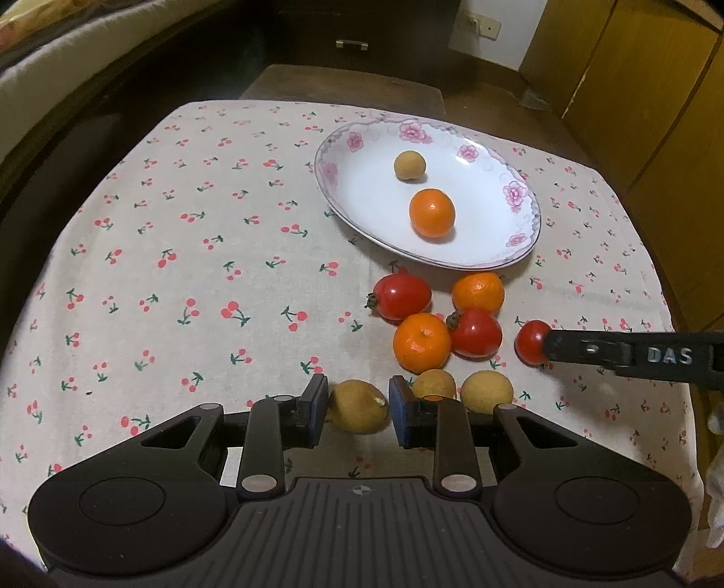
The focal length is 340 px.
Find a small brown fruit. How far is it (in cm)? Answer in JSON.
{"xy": [410, 165], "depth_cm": 26.4}
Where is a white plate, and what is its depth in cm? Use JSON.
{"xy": [493, 217], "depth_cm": 26.8}
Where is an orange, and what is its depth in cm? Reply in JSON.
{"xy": [431, 213], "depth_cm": 22.6}
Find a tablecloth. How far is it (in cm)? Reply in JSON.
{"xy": [181, 253], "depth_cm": 21.0}
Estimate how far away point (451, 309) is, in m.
0.224
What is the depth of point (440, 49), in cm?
77.9
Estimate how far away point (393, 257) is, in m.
0.238
